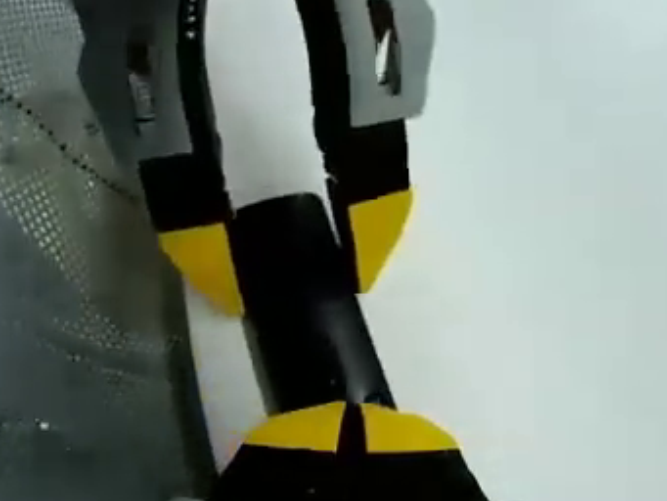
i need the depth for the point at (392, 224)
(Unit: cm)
13.2 centimeters.
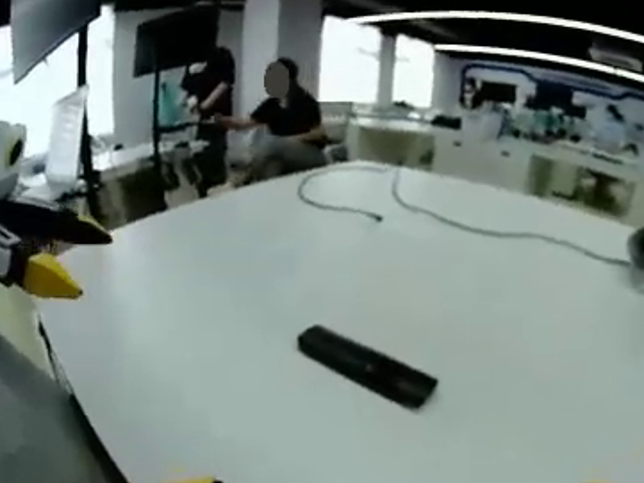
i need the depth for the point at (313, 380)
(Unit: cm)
34.0 centimeters.
